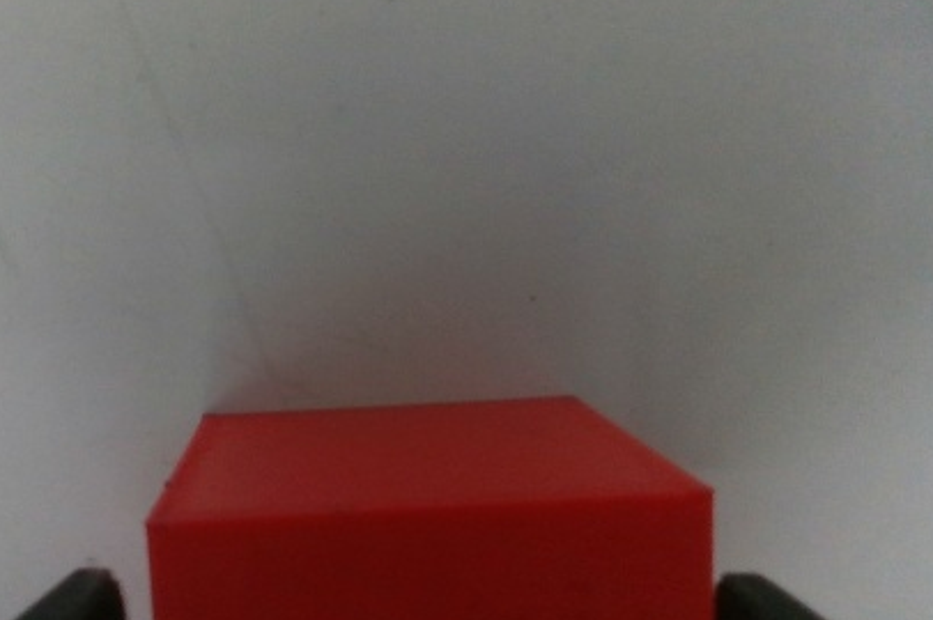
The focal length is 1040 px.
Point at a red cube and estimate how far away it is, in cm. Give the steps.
Position in the image: (433, 563)
Edges: (152, 597), (711, 597)
Apparent size = 711 - 152 = 559 px
Physical size ≈ 5.3 cm
Depth = focal length * physical size / apparent size = 1040 * 5.3 / 559 = 9.9 cm
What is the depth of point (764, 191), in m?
0.139
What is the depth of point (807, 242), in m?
0.140
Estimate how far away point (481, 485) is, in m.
0.101
